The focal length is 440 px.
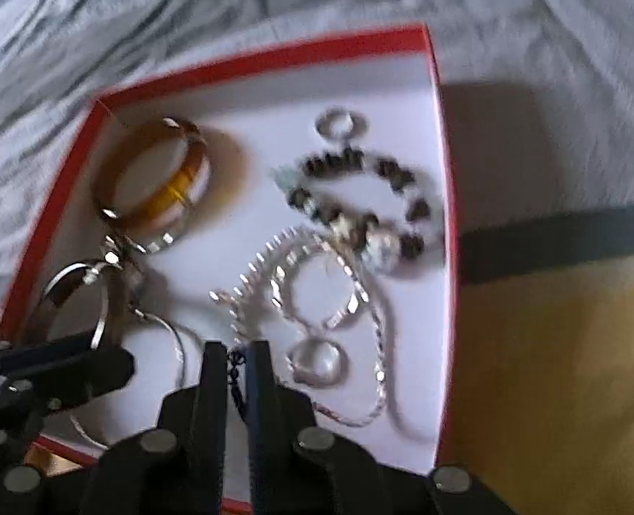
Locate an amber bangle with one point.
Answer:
(156, 178)

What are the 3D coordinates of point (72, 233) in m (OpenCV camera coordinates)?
(-0.137, -0.013, 0.223)

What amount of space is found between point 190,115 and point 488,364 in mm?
211

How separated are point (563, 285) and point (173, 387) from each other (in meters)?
0.164

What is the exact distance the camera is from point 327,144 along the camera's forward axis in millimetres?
213

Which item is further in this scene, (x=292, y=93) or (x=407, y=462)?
(x=292, y=93)

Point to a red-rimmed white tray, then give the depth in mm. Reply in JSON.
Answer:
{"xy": [264, 62], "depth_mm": 213}

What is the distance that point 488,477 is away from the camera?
0.422 feet

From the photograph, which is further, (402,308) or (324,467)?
(402,308)

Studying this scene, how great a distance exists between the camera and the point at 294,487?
2.79 inches

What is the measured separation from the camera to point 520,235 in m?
0.165

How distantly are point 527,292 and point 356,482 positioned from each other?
116 mm

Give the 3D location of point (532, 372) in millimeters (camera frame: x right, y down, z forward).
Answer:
(78, 40, 141)

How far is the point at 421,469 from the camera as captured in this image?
0.138 m

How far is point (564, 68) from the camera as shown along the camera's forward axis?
194mm

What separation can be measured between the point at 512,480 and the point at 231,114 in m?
0.229

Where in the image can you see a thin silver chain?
(381,374)

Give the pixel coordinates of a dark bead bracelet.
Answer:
(357, 200)

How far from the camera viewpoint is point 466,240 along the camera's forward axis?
0.171m

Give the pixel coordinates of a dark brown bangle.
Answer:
[59,299]

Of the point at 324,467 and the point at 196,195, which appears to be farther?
the point at 196,195

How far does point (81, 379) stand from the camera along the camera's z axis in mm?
139
